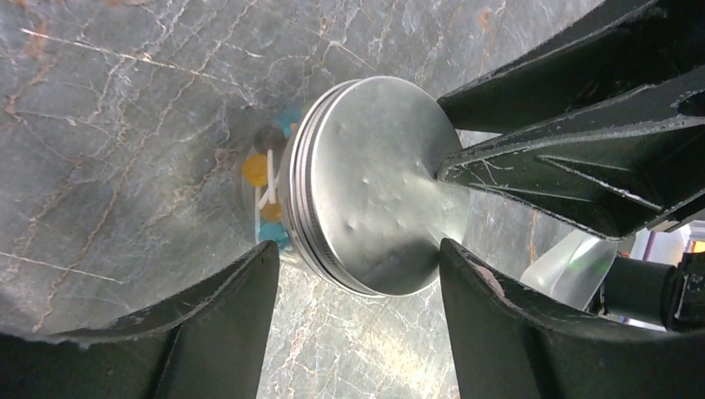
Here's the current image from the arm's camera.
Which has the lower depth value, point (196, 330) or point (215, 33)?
point (196, 330)
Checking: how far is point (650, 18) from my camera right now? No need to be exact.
13 centimetres
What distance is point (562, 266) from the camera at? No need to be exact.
36 centimetres
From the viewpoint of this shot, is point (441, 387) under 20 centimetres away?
nope
